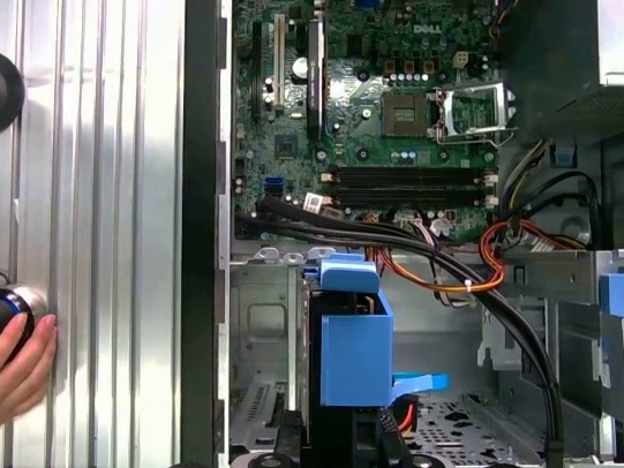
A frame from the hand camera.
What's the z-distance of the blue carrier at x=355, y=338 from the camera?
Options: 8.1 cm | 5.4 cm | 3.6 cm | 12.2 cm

12.2 cm

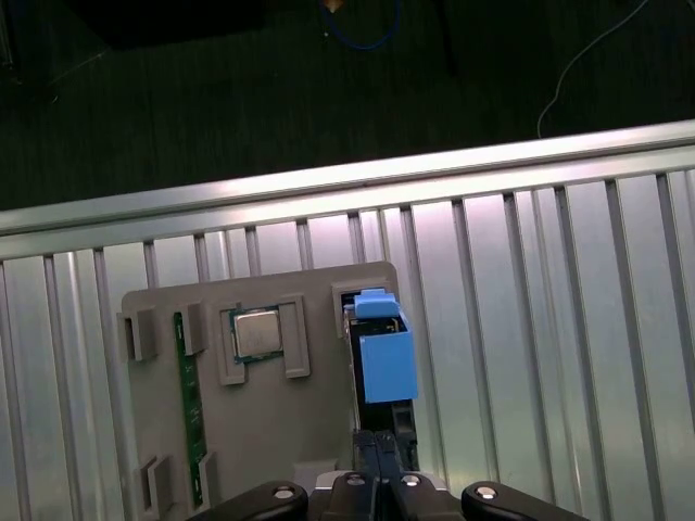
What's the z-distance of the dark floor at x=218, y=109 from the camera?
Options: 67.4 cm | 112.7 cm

112.7 cm

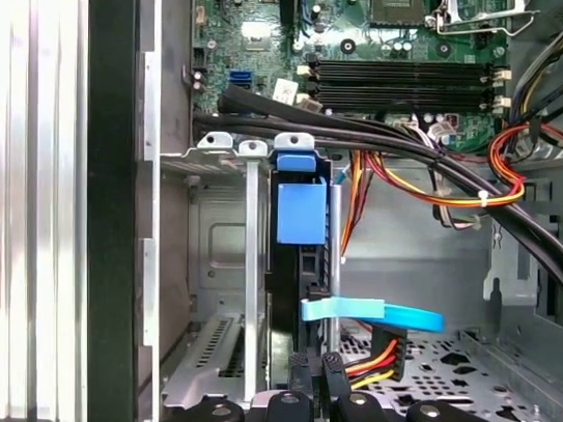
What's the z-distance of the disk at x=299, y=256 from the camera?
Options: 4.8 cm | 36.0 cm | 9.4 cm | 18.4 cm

18.4 cm

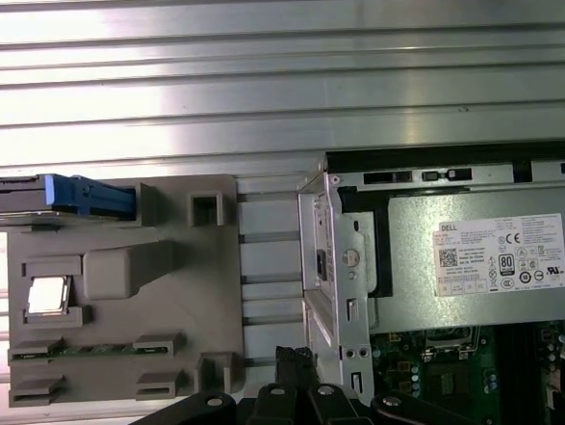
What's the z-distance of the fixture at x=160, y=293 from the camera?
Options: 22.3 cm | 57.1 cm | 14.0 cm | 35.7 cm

35.7 cm

